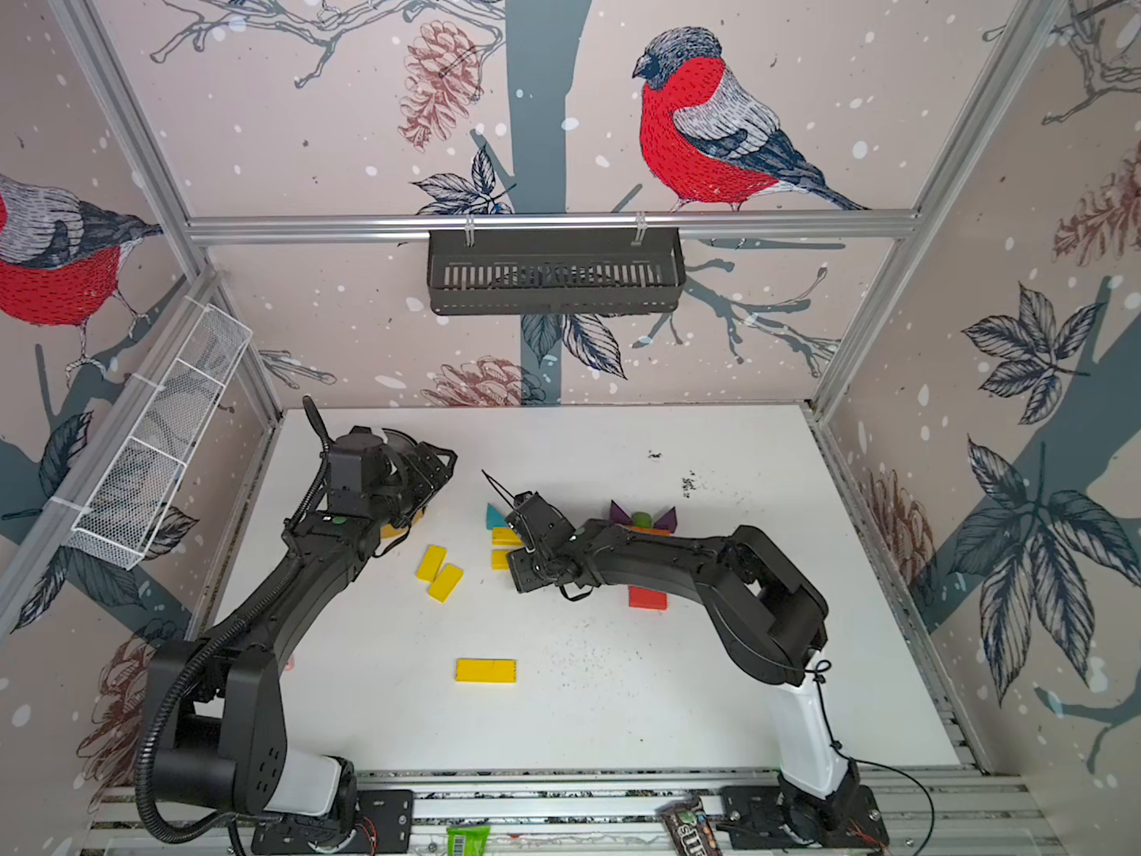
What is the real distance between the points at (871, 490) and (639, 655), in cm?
58.3
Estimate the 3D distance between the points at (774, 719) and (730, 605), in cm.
18.7
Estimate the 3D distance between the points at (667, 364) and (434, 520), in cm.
57.9
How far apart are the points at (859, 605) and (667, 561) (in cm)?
54.5
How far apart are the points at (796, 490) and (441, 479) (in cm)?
70.8
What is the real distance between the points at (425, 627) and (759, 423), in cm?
79.5
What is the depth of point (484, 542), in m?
1.038
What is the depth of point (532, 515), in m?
0.780
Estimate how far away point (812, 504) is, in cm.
107.7
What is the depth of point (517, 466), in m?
1.156
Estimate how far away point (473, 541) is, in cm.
104.2
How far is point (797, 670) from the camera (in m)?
0.538
